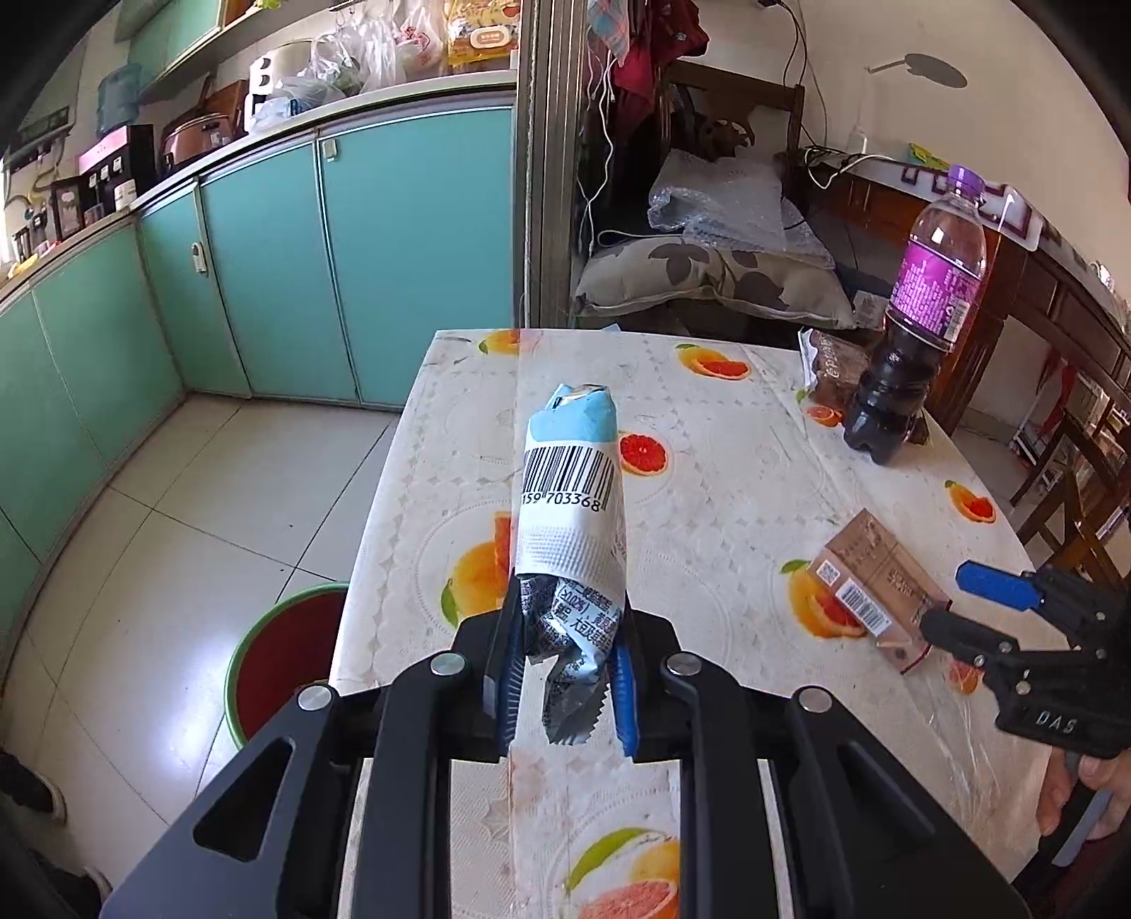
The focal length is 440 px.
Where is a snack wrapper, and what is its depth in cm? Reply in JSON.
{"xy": [571, 514], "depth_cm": 9.1}
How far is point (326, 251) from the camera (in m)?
0.720
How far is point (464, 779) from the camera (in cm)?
13.5
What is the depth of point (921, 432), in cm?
30.3
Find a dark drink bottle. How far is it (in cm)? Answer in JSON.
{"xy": [909, 339], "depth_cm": 22.4}
